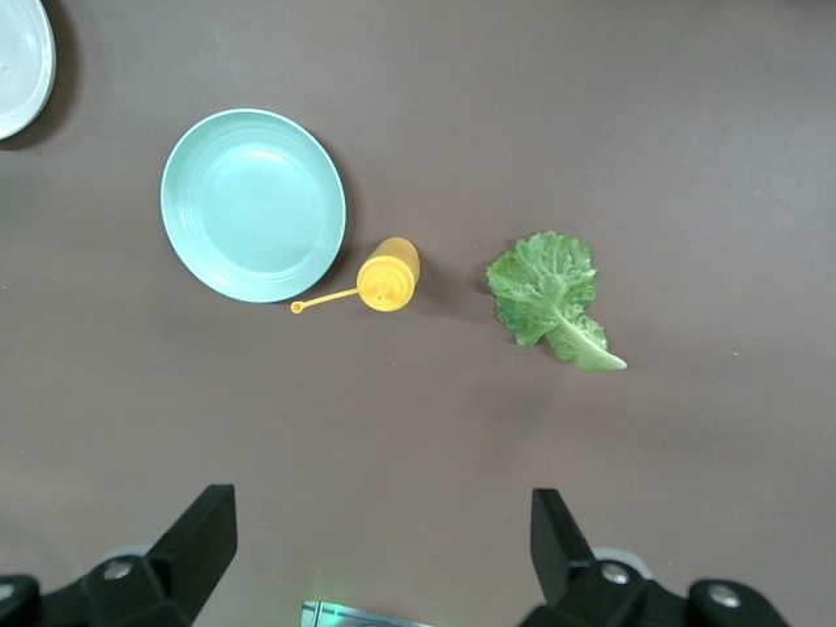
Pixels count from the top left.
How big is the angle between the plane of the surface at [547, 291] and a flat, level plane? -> 7 degrees
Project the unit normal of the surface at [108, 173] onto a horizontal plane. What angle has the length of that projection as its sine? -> 0 degrees
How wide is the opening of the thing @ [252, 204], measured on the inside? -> 19 centimetres
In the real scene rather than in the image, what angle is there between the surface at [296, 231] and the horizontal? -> 2 degrees
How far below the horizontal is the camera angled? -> 75 degrees
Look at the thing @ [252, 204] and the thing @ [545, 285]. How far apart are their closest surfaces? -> 16 centimetres
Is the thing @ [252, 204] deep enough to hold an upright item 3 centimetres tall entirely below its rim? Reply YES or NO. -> NO
